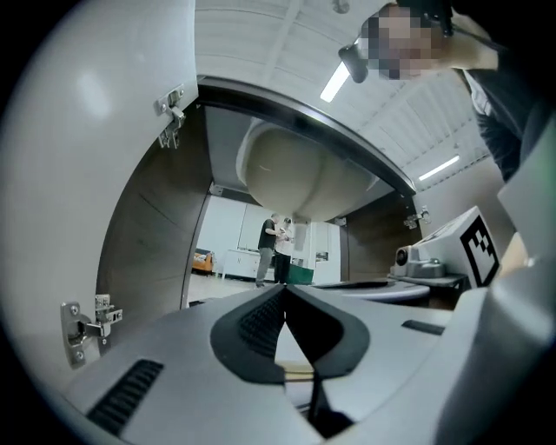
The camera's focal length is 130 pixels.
What depth does the camera see point (336, 165) at? Measure in feet. Number only.
Answer:
1.1
If you measured from the camera, would point (322, 106) or point (182, 162) be closer?
Answer:
point (182, 162)
How far does the camera sit from point (223, 112)? Measure in feet. Number only.
Answer:
0.9
Does point (208, 287) fall at a range of less than 4 feet from the camera? True or false?
Answer:
False.
How far from the camera would you say point (197, 247) is? Measure in feet. Number only.
Answer:
10.9
Tell me the distance between the camera and point (201, 231). Measure in feet. Number only.
Answer:
11.5
Estimate the distance that separates point (182, 162) and point (208, 287). Measure in feet. Number only.
Answer:
6.8
distance point (201, 231) and point (223, 112)
Measure in feet. Number only.
Answer:
12.8
